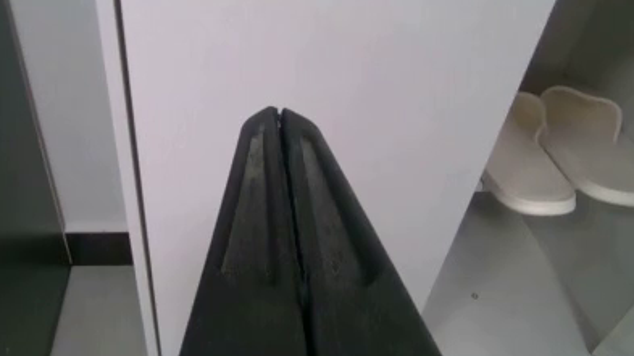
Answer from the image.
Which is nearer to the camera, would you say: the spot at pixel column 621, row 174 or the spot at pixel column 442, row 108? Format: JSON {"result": "spot at pixel column 442, row 108"}
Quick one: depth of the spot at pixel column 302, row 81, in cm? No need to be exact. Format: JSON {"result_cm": 32}
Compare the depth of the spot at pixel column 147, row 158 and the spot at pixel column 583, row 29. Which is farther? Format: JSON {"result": "spot at pixel column 583, row 29"}
